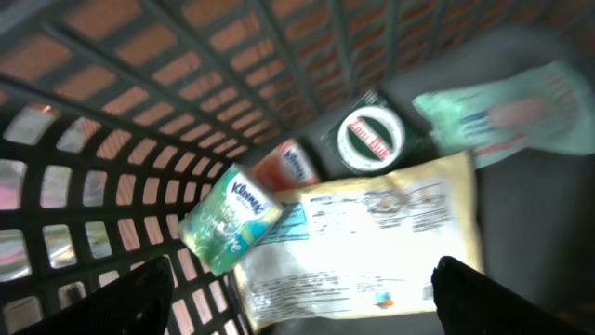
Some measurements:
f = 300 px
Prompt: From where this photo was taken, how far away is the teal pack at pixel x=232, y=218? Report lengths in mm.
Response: 227

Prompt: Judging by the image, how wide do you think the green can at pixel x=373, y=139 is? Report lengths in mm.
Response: 64

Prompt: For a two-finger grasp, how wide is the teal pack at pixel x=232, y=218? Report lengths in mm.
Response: 72

